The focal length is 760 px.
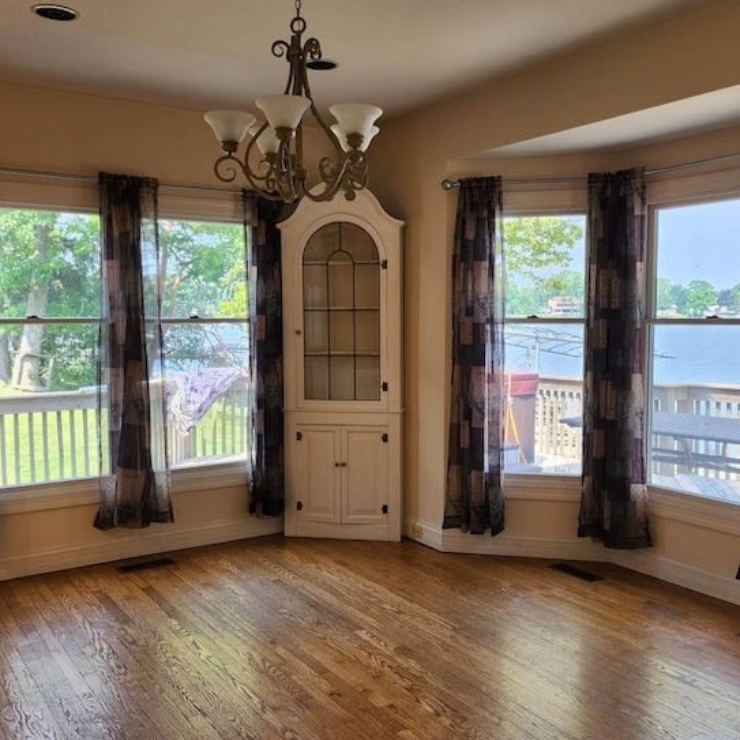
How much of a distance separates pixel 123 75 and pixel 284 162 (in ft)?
6.24

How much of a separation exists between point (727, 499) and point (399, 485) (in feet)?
6.45

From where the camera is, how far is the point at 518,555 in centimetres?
465

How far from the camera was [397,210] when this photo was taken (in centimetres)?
501

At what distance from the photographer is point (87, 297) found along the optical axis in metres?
4.51

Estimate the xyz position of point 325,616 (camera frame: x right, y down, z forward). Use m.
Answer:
(-0.22, 1.20, 3.72)

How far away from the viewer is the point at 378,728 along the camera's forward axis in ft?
8.90

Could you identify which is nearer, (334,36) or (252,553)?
(334,36)

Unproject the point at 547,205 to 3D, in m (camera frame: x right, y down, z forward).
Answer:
(1.05, -0.97, 4.48)

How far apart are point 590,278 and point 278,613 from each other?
8.13 ft

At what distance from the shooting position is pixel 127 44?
3517mm

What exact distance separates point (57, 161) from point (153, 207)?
0.57 meters

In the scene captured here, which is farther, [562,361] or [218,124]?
[562,361]

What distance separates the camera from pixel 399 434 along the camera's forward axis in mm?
4956

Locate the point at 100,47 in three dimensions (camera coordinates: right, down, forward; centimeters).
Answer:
(-126, -151, 356)

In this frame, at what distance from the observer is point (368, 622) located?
365 cm

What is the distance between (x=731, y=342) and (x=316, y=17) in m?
2.58

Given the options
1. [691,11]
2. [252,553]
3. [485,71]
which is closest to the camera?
[691,11]

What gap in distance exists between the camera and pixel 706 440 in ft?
13.3

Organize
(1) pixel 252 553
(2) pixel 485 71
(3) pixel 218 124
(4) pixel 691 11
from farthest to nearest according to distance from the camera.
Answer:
(1) pixel 252 553 > (2) pixel 485 71 > (4) pixel 691 11 > (3) pixel 218 124

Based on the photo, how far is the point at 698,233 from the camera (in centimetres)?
403

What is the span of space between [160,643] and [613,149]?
348 cm

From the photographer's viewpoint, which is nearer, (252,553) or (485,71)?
(485,71)
